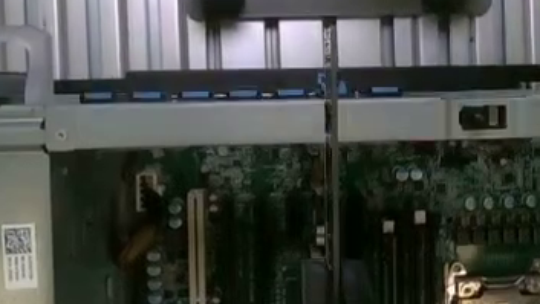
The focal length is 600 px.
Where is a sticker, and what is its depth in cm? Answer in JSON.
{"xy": [17, 236], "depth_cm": 23.5}
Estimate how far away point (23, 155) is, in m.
0.23
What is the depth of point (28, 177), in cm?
23.4
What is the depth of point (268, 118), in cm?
23.6
